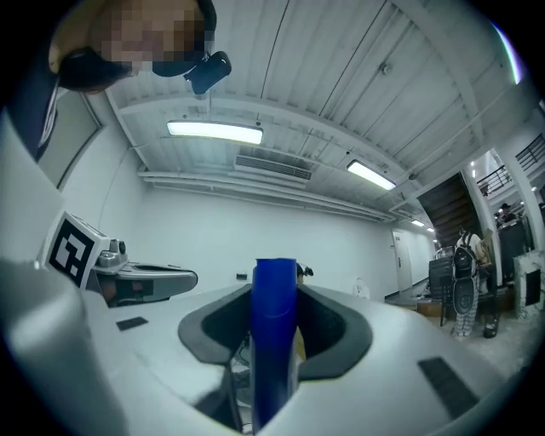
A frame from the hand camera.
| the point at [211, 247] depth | 219 centimeters |
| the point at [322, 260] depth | 259 centimeters |
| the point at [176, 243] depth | 204 centimeters |
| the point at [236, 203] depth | 260 centimeters |
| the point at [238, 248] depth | 230 centimeters |
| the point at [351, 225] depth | 315 centimeters |
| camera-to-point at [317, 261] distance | 256 centimeters |
